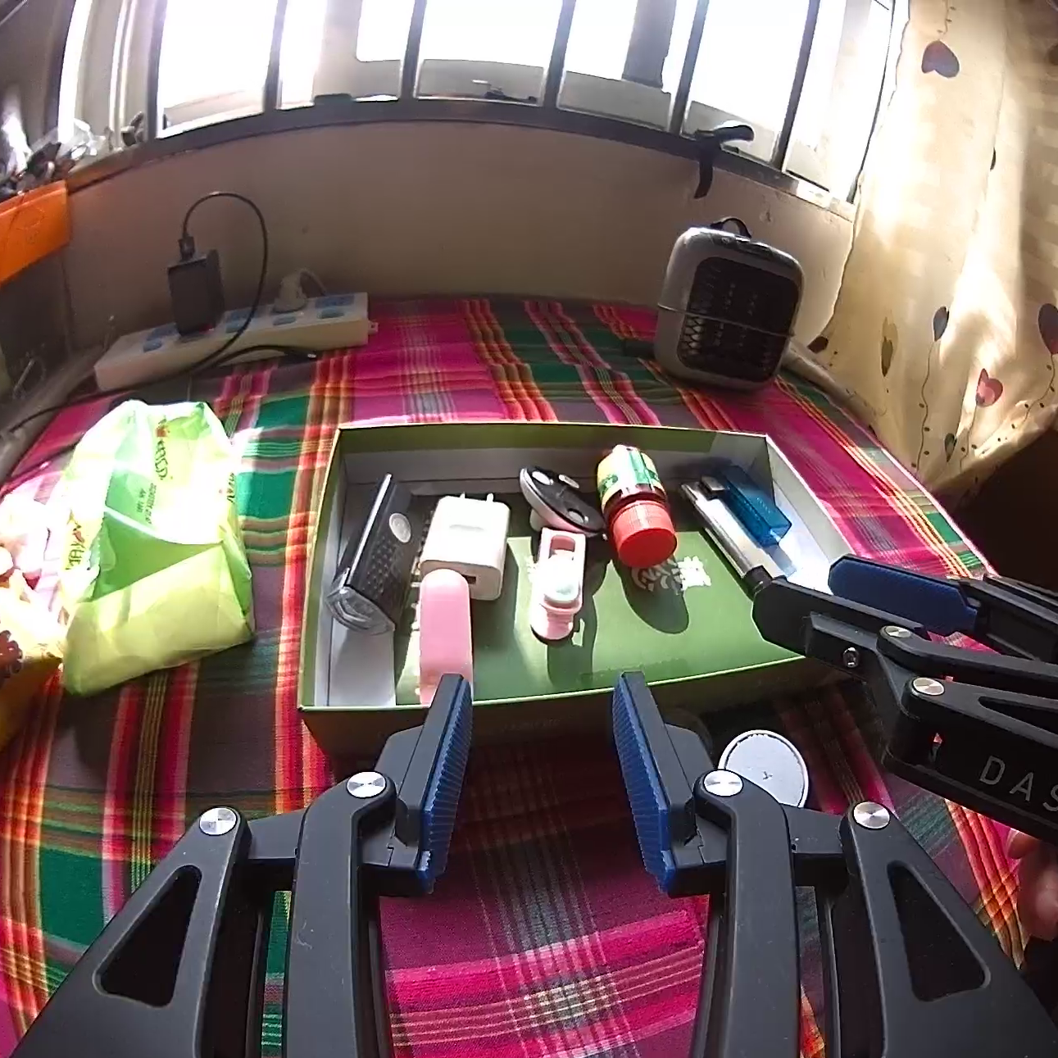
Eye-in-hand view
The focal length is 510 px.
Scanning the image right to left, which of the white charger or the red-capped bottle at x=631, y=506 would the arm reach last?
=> the white charger
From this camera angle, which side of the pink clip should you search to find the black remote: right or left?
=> left
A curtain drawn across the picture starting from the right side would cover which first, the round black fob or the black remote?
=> the round black fob
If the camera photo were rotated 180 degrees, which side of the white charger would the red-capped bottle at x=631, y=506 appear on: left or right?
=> left
